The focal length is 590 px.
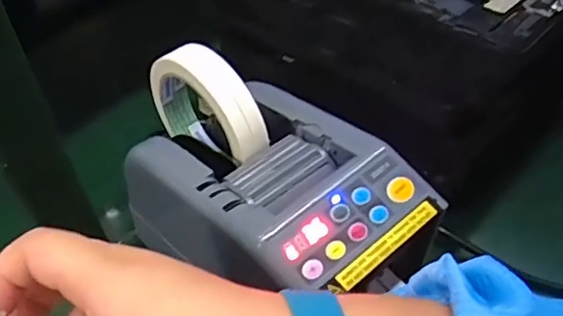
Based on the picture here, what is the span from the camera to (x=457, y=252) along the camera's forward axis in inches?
17.54

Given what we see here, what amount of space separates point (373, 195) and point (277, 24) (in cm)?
21.0

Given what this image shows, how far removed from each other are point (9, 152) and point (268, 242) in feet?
0.572

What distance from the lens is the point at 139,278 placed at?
20.5 cm

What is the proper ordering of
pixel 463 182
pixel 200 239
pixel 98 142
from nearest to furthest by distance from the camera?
pixel 200 239
pixel 463 182
pixel 98 142

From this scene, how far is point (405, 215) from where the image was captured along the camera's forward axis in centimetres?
31.8

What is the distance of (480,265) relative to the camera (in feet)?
0.825

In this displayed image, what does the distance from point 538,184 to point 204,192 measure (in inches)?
12.43

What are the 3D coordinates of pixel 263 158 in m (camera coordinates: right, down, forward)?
(-0.012, 0.001, 0.358)

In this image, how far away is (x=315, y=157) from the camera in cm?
35.6

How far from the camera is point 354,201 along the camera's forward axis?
31.7 cm

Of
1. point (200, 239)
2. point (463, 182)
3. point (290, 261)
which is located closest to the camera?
point (290, 261)

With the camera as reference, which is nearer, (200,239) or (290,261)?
(290,261)

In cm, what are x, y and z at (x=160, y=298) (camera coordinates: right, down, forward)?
(-4.2, 5.0, 20.0)

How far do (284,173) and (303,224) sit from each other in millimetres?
48

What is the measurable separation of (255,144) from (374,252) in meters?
0.102

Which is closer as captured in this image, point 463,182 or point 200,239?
point 200,239

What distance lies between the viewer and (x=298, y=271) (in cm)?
29.0

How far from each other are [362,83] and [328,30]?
0.047 m

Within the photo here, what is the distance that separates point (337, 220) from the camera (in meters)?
0.310

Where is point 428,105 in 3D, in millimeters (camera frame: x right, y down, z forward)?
(105, -36, 424)

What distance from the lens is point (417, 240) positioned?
33.4cm
